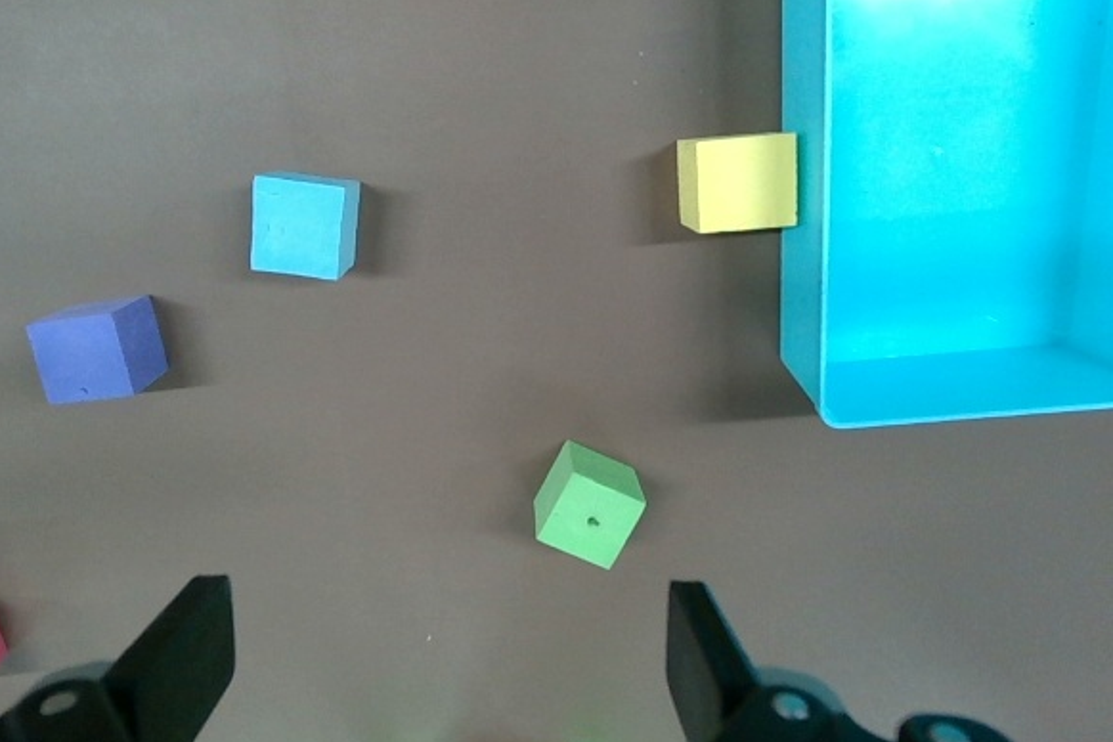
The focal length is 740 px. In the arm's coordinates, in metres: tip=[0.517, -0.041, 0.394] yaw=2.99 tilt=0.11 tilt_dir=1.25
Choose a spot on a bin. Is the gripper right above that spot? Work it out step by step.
Bin: pixel (809, 251)
Where the gripper would land: (495, 286)
Gap right in the picture ≈ 0.205 m
Gap up in the picture ≈ 0.032 m
Picture right, in the arm's axes = (cos(yaw), sin(yaw)) = (cos(2.99), sin(2.99)) = (-0.989, 0.151)
Picture up, in the arm's axes = (-sin(yaw), cos(yaw)) = (-0.151, -0.989)
Move = gap right × picture right + gap up × picture up = 0.205 × (-0.989, 0.151) + 0.032 × (-0.151, -0.989) = (-0.208, -0.001) m
Target = tip + move = (0.517, -0.041) + (-0.208, -0.001) = (0.309, -0.042) m
Length of the move = √((-0.208)² + (-0.001)²) = 0.208 m
Lined up (within 0.02 m)? 0.208 ≥ 0.02, so no
